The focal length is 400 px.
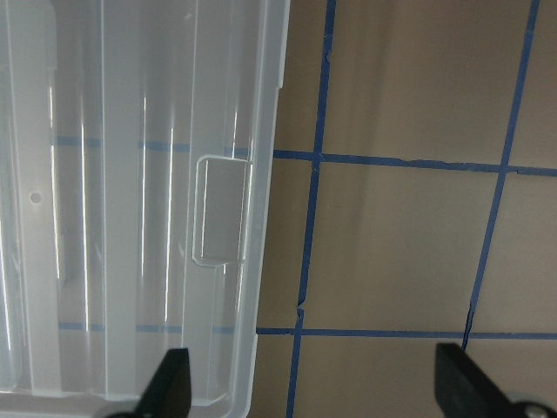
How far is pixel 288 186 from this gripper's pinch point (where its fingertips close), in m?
0.345

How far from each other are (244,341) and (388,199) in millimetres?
259

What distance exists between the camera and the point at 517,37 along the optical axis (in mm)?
468

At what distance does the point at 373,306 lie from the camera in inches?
21.60

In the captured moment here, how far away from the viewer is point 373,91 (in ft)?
1.548

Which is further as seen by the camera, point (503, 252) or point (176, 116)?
point (503, 252)

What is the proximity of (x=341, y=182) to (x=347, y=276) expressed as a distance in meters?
0.127

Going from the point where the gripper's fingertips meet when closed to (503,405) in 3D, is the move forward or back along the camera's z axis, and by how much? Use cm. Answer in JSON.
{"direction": "back", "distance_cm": 5.2}

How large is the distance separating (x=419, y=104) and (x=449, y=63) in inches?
2.25

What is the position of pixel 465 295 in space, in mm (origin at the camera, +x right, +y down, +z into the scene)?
(254, 119, 556)

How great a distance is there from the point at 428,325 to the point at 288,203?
267 mm

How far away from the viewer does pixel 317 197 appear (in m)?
0.501

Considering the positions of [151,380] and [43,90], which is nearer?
[151,380]

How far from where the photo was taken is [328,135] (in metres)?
0.481

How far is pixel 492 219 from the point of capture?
1.731 ft

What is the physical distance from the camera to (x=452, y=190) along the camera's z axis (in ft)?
1.681

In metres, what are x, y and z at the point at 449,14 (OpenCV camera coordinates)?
(0.191, -0.220, 0.455)

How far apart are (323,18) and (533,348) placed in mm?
544

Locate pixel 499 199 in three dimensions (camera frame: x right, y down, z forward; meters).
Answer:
(0.282, -0.012, 0.521)

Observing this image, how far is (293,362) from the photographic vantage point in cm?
56.3

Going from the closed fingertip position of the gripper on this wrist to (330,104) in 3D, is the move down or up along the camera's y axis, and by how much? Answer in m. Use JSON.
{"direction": "up", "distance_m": 0.179}

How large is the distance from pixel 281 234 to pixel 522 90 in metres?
0.340

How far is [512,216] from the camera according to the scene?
1.736 ft

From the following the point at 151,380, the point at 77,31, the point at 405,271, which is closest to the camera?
the point at 151,380

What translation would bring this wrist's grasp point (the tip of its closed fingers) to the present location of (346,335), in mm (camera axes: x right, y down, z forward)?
(80, 117, 398)

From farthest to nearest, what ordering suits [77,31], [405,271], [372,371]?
1. [372,371]
2. [405,271]
3. [77,31]

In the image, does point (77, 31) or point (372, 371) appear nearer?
point (77, 31)
